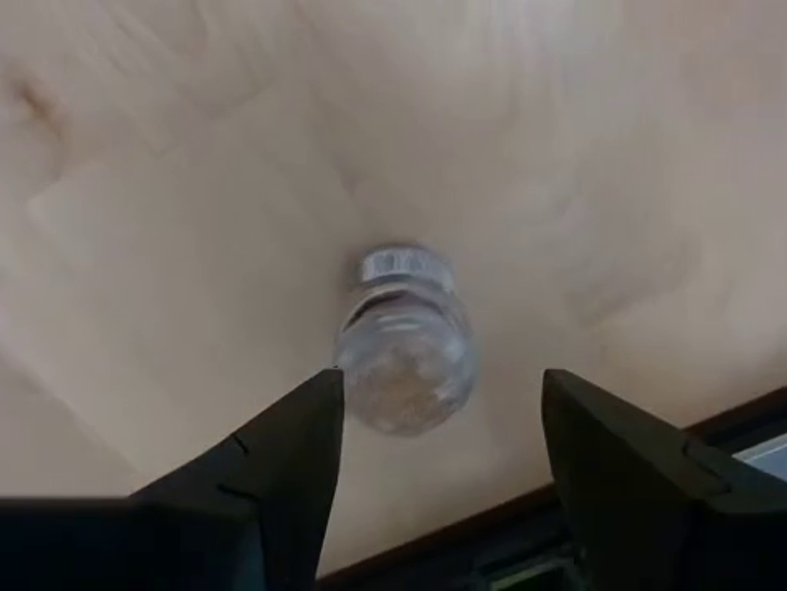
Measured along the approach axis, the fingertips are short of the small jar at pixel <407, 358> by 0.9in.
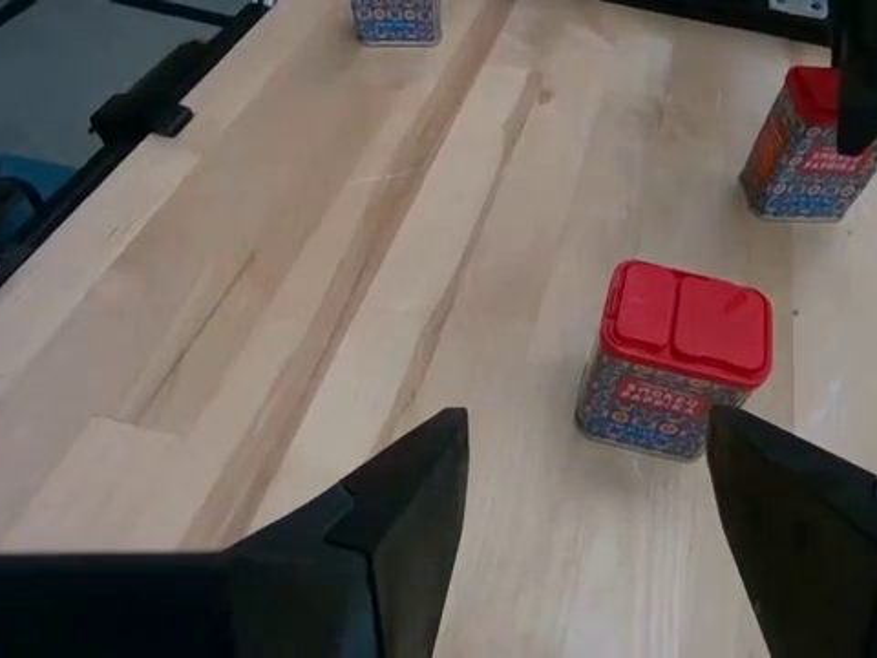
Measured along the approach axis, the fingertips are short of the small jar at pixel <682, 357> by 4.2in.
